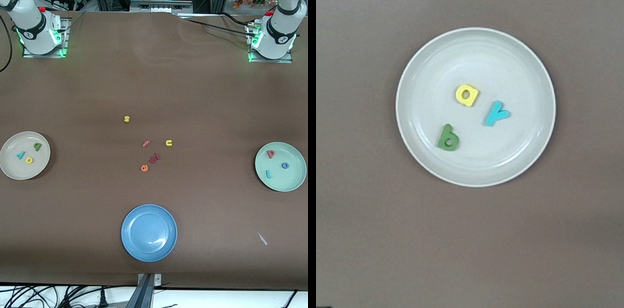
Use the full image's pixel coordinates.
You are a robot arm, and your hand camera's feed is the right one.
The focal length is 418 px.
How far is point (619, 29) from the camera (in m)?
0.51
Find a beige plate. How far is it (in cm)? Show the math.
Location: (518, 81)
Edges: (396, 107), (555, 107)
Apparent span = 555 − 396 = 159 px
True span ≈ 19.9 cm
Distance = focal length × true span / apparent span = 418 × 19.9 / 159 = 52.3 cm
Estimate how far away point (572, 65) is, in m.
0.52
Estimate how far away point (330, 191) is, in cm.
58.1
